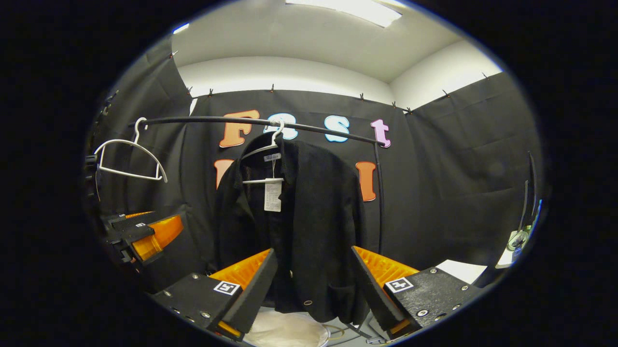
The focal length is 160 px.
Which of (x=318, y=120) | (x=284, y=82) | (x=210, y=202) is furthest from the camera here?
(x=284, y=82)

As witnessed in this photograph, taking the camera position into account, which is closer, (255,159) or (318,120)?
(255,159)

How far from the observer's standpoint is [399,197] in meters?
1.129

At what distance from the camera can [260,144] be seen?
0.436 m

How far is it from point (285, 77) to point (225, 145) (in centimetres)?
152.7

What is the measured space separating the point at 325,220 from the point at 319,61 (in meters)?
2.764

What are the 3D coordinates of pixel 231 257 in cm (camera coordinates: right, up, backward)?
(-22.9, -26.7, -35.4)

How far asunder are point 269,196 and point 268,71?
216.8 cm

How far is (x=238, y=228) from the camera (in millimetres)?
374

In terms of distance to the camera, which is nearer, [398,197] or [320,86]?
[398,197]

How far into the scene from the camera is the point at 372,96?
2005 mm

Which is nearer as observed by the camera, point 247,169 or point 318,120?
point 247,169

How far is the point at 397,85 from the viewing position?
77.81 inches

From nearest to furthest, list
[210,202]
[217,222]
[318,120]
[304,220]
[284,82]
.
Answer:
[304,220], [217,222], [210,202], [318,120], [284,82]

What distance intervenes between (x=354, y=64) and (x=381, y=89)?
70.2cm

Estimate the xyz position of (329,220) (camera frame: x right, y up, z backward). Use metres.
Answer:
(0.043, -0.109, -0.324)

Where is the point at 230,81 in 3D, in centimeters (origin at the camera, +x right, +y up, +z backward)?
(-102.4, 139.8, -142.5)

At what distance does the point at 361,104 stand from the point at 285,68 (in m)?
1.412

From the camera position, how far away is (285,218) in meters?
0.409

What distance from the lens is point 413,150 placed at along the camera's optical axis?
4.118ft

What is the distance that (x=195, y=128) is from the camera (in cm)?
88.4

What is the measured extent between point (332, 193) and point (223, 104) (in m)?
1.256

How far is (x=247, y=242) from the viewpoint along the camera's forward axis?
0.380 metres
